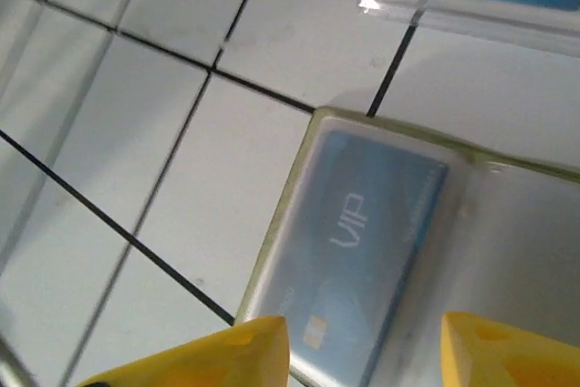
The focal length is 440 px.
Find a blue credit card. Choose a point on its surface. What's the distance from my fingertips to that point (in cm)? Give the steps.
Where the fingertips would meet: pixel (362, 338), depth ≈ 9.3 cm
Blue credit card: pixel (351, 243), depth ≈ 16.4 cm
Ahead = object depth − fingertip depth = 16.4 − 9.3 = 7.1 cm
Right of the fingertips ≈ -0.3 cm
Down from the fingertips ≈ -1.0 cm
Total distance = √(ahead² + right² + down²) = √(7.1² + (-0.3)² + (-1.0)²) = 7.2 cm
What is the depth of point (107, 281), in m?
0.233
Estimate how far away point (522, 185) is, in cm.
14.5
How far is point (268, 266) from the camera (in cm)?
18.0
